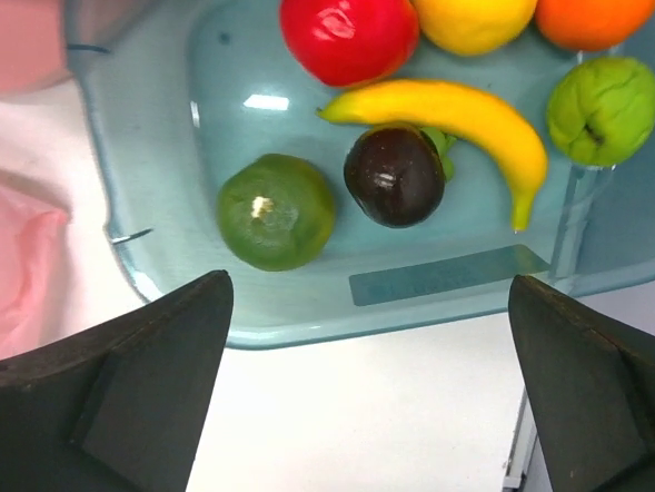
(1) How far does the blue tray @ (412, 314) sit to either side of the jaws?
Solution: 2.2 centimetres to the right
(2) How far away from the viewer does the apple sit?
Solution: 25.8 centimetres
(3) The blue tray: how far in front of the fingers, along the direction the hand points?
Solution: 5.9 centimetres
